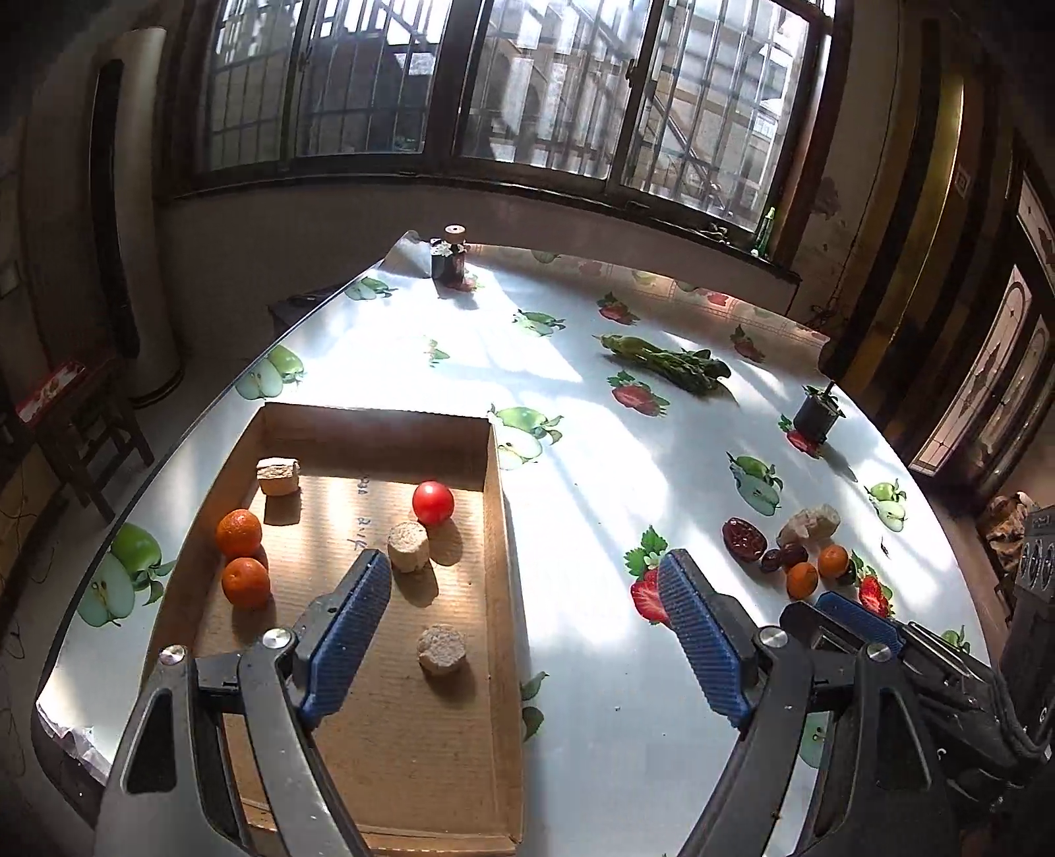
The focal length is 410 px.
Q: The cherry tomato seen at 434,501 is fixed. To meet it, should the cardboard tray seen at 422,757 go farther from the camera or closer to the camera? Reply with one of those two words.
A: Farther.
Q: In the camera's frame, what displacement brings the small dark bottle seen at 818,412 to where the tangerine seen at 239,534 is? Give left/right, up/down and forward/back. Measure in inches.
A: Left by 23.5 in / down by 4.0 in / back by 9.9 in.
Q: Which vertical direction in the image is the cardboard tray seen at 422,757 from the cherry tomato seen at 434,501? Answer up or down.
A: Down.
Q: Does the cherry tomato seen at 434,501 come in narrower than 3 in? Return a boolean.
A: True
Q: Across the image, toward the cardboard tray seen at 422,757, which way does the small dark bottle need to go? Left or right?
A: Left.
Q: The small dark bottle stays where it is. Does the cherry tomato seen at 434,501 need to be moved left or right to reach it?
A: Right.
